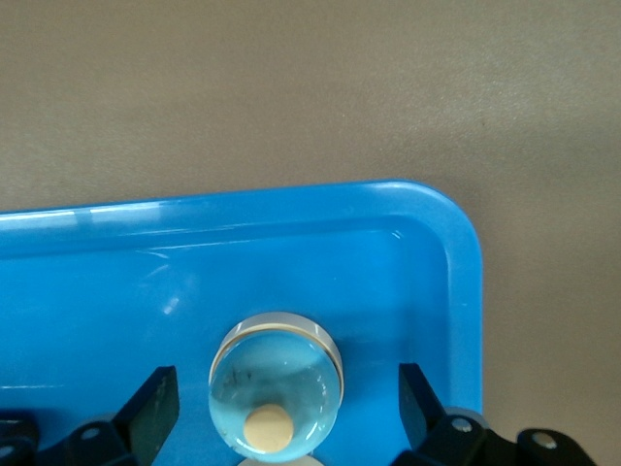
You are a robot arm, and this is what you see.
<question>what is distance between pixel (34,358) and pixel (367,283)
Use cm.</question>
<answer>approximately 17.2 centimeters</answer>
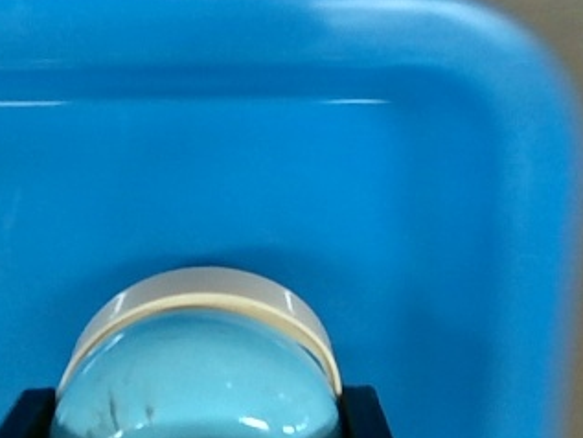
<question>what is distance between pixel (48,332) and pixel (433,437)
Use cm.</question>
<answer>approximately 9.7 centimeters</answer>
